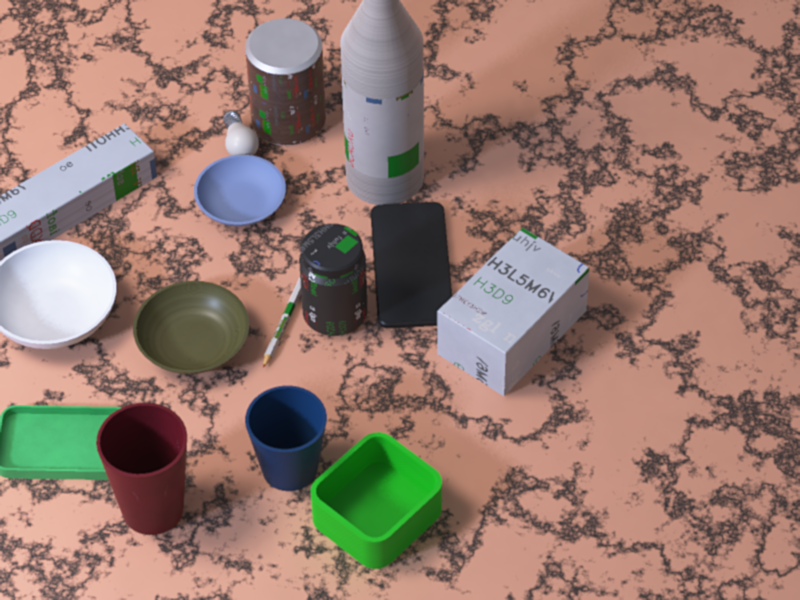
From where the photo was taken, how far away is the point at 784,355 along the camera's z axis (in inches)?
89.21

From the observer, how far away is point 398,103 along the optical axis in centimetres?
227.3

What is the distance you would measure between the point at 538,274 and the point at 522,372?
3.55 inches

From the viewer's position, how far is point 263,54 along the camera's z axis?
92.77 inches

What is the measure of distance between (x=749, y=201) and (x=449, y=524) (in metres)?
0.471

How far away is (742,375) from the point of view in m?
2.252

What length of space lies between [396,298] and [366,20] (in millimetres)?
264

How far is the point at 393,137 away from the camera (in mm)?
2307

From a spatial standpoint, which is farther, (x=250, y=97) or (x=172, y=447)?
(x=250, y=97)

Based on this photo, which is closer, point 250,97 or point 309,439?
point 309,439

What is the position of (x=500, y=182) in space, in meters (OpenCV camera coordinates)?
(0.098, -0.114, 2.399)

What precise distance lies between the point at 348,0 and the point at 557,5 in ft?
0.708

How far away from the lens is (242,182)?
2.397 meters

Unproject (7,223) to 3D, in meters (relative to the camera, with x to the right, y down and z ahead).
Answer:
(-0.369, -0.072, 2.322)

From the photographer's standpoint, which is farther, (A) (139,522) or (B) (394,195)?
(B) (394,195)

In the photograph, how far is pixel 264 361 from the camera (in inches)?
88.99

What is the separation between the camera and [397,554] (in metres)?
2.132
